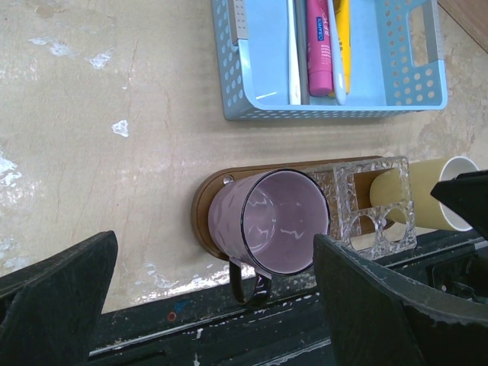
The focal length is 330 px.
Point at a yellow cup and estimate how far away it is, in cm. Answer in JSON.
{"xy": [435, 216], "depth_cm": 34.1}
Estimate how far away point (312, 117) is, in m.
0.430
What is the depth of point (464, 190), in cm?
22.3
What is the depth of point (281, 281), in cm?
40.5
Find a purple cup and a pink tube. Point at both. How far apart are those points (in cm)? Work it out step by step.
Purple cup: at (269, 207), depth ≈ 35.2 cm
Pink tube: at (319, 46), depth ≈ 40.7 cm
Gap across the image ≈ 20.8 cm
Depth gap = 40.7 - 35.2 = 5.5 cm
Total distance = √(gap across the image² + depth gap²) = √(20.8² + 5.5²) = 21.5 cm
